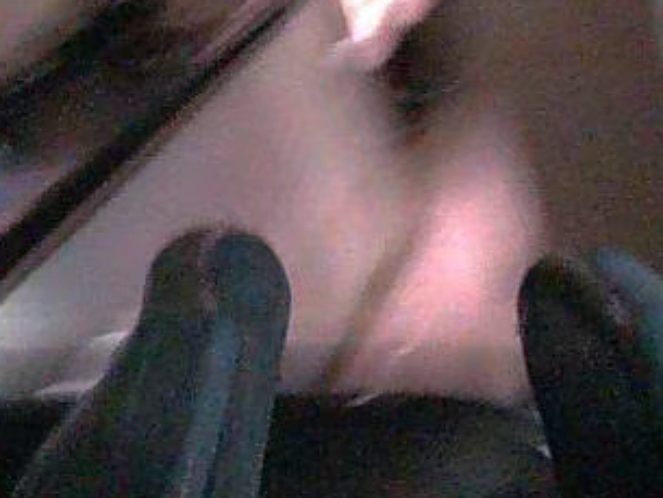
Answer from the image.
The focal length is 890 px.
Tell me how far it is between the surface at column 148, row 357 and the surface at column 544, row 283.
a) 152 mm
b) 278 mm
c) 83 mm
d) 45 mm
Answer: d)
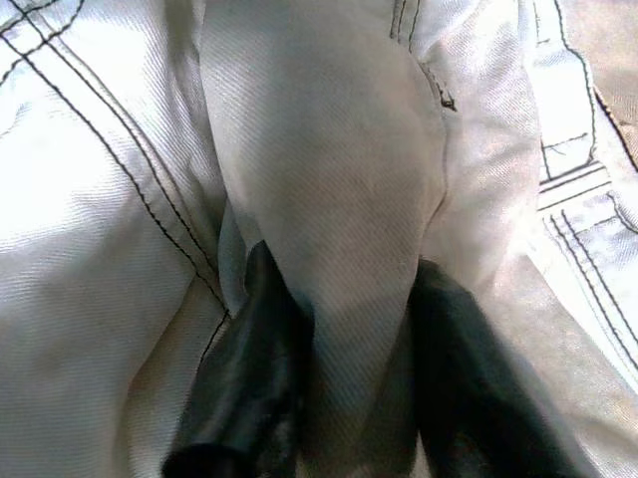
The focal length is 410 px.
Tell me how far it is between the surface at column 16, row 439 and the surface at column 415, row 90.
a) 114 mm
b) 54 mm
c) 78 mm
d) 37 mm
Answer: a)
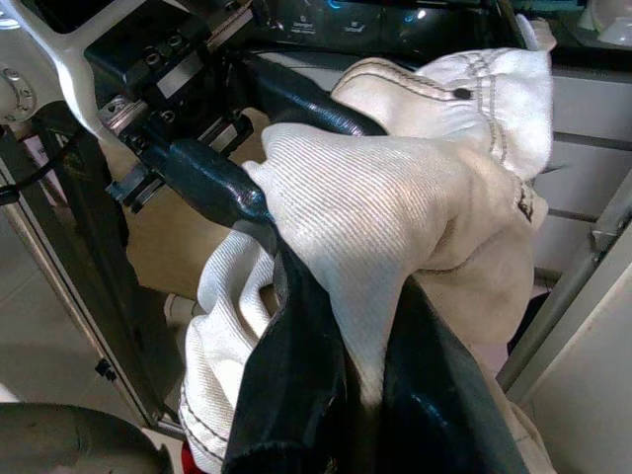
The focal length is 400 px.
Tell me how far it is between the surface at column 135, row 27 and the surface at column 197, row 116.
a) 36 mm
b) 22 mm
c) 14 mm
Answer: a)
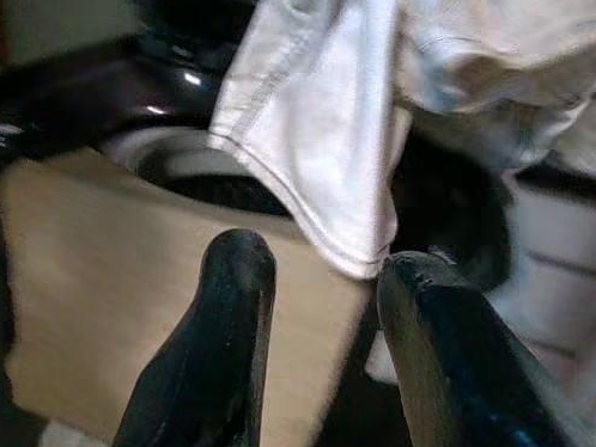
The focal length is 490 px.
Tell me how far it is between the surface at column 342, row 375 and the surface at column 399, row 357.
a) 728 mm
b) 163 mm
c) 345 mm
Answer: c)
